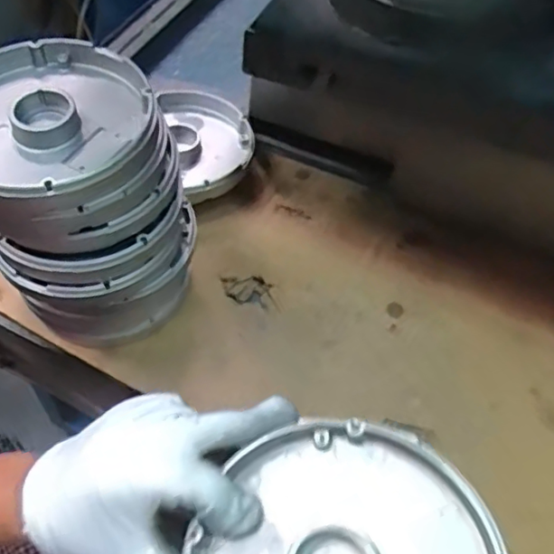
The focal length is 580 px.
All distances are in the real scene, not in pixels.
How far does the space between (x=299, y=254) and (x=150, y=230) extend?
18.6 cm

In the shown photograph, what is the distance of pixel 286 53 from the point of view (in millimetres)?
450

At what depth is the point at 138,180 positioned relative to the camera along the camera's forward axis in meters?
0.359

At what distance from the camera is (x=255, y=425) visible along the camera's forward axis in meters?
0.295

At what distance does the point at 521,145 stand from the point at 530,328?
6.39 inches

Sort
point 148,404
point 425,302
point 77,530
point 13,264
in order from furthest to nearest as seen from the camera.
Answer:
point 425,302, point 13,264, point 148,404, point 77,530

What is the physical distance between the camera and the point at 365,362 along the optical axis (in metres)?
0.482

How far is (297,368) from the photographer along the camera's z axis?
47.4cm

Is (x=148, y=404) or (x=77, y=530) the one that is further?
(x=148, y=404)

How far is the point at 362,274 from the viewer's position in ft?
1.746

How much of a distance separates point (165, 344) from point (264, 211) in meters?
0.168

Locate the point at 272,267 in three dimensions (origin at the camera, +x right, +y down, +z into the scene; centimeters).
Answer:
(-0.7, -0.7, 52.6)

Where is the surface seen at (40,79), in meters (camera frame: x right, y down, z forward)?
(-0.167, -0.136, 0.402)

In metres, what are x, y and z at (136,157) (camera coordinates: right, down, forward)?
(-0.086, -0.071, 0.351)

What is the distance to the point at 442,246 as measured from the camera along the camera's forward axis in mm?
562

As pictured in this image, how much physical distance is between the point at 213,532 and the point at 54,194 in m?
0.205

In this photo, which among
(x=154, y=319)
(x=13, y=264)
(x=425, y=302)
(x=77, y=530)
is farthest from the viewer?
(x=425, y=302)

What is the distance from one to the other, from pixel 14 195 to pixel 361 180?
0.353 meters

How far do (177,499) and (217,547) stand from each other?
0.140ft

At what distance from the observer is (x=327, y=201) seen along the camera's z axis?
0.578 metres

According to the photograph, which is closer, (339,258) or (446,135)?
(446,135)

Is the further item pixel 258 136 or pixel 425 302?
pixel 258 136

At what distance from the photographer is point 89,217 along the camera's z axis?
0.347 meters
